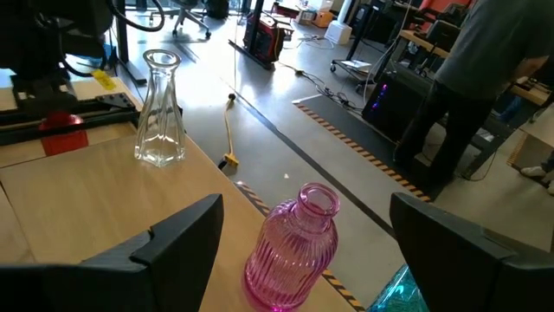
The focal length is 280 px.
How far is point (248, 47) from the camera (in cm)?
317.3
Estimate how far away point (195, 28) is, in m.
3.358
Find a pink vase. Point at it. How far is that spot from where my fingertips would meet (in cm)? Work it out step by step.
Where the fingertips would meet: pixel (309, 203), depth ≈ 10.9 cm
Pink vase: pixel (293, 248), depth ≈ 20.2 cm
Forward = object depth - fingertip depth = 20.2 - 10.9 = 9.3 cm
Right of the fingertips ≈ -0.2 cm
Down from the fingertips ≈ 4.8 cm
Total distance = √(forward² + right² + down²) = √(9.3² + (-0.2)² + 4.8²) = 10.5 cm
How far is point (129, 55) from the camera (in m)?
2.482
